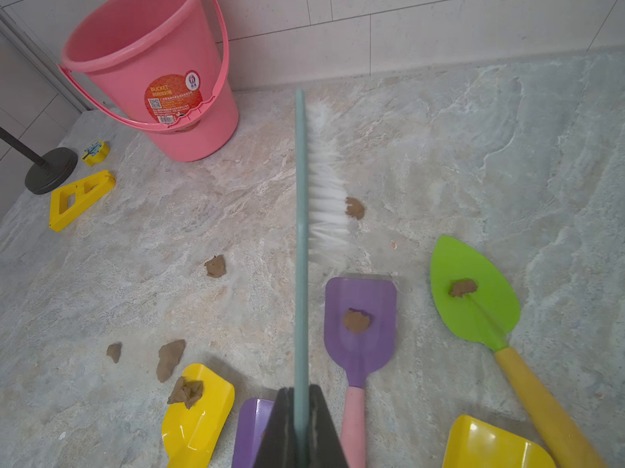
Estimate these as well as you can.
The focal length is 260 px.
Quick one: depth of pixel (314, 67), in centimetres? 50.9 cm
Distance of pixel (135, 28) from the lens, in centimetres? 42.3 cm
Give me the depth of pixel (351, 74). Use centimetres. 51.0 cm
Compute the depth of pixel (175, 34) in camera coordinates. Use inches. 12.9 in
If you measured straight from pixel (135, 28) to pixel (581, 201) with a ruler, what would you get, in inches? 25.6 in
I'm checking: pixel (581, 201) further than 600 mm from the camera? no
